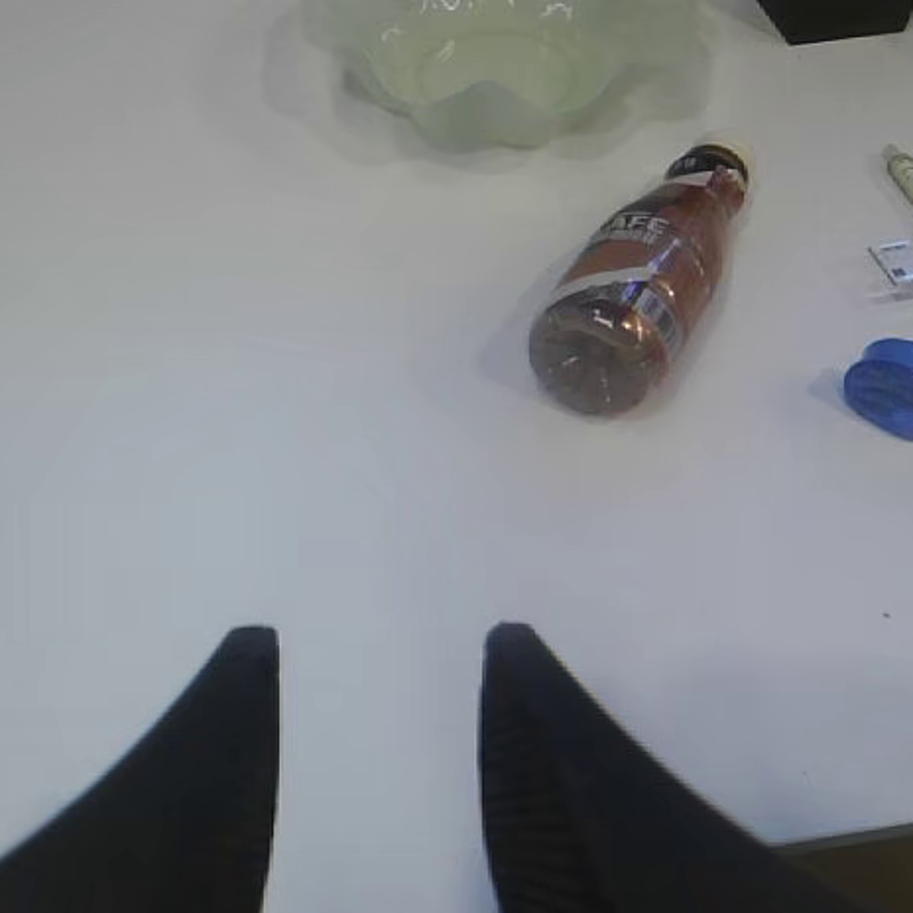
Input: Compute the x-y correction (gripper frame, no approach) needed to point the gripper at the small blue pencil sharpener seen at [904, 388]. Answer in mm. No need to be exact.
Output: right 212 millimeters / down 48 millimeters
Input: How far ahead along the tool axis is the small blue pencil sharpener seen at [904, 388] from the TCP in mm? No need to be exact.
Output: approx. 271 millimeters
